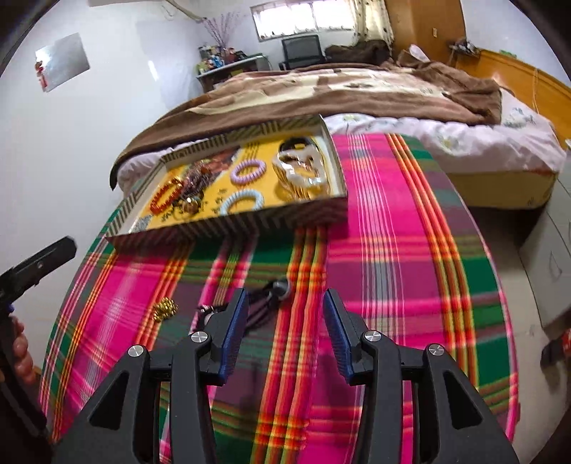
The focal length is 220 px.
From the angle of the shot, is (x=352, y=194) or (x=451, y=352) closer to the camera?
(x=451, y=352)

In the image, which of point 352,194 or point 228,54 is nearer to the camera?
point 352,194

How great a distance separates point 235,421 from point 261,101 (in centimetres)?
96.4

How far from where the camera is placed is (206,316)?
170 millimetres

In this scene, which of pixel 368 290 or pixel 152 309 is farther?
pixel 152 309

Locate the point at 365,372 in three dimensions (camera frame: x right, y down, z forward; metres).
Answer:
(0.029, 0.047, 0.063)

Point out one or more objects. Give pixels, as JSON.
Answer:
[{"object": "dark cord", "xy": [271, 296]}]

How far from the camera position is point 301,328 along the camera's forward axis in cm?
15.1

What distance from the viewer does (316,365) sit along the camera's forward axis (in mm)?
131

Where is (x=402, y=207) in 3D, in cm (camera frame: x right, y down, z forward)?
(12.4, -3.4, 20.5)

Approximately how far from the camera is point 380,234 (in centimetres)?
19.1

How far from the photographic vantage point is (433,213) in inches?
7.52

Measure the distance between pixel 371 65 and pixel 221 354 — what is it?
205.7 cm

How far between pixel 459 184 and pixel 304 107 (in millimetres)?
529

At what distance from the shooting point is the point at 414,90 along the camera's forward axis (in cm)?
70.8

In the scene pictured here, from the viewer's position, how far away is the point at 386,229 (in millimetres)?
192

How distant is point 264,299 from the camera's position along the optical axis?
17.3cm

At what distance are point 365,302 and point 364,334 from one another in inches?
3.25
